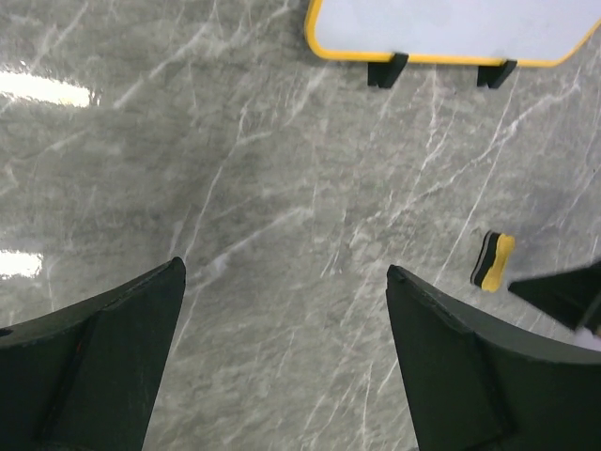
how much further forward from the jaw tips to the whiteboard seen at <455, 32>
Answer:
That'd be 23.4 cm.
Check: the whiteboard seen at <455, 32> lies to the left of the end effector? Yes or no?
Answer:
No.
